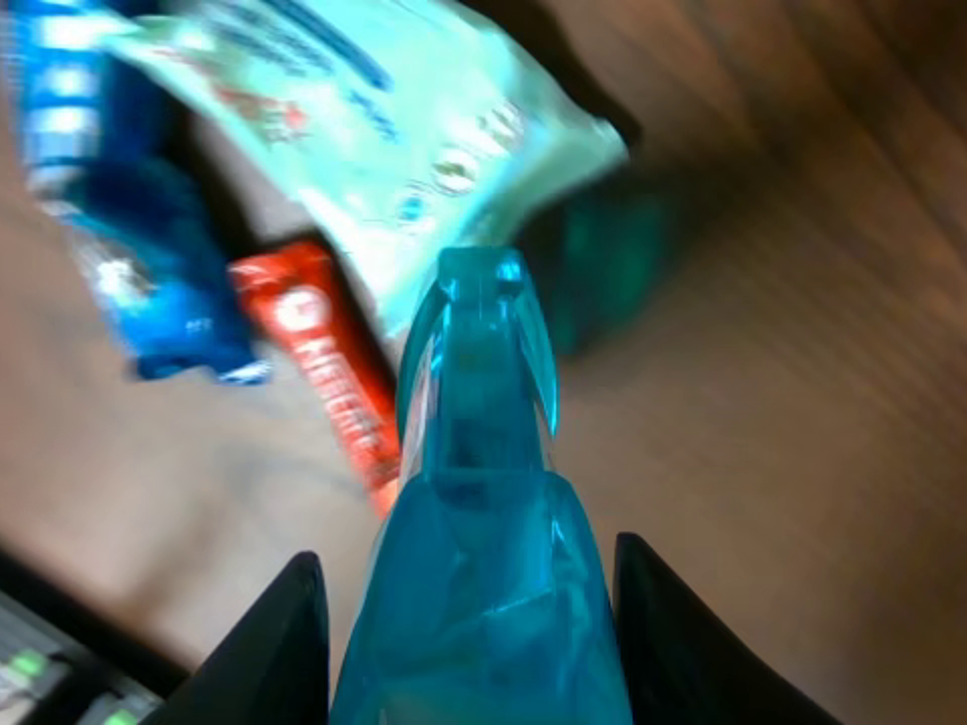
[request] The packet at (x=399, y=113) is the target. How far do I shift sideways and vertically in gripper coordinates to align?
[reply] Left: 0.6 inches / up: 2.3 inches.
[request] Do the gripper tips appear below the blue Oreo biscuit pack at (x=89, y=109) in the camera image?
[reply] Yep.
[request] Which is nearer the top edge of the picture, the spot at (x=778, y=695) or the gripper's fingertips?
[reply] The gripper's fingertips.
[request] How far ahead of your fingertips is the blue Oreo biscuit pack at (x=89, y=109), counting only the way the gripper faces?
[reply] 4.7 inches.
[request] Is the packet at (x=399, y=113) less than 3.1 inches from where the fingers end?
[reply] Nope.
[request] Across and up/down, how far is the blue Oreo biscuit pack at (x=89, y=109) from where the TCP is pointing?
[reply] Left: 4.0 inches / up: 2.3 inches.
